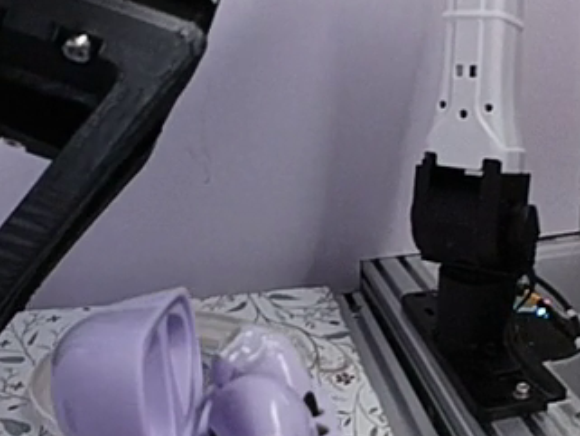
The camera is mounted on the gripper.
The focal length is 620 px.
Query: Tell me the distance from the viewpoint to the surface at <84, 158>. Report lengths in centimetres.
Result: 11.8
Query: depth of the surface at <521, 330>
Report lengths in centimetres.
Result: 47.1
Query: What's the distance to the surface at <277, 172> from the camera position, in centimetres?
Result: 64.0
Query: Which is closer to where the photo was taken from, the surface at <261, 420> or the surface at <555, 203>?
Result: surface at <261, 420>
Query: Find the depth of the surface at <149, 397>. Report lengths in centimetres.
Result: 6.5
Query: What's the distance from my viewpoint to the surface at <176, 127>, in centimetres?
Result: 61.5
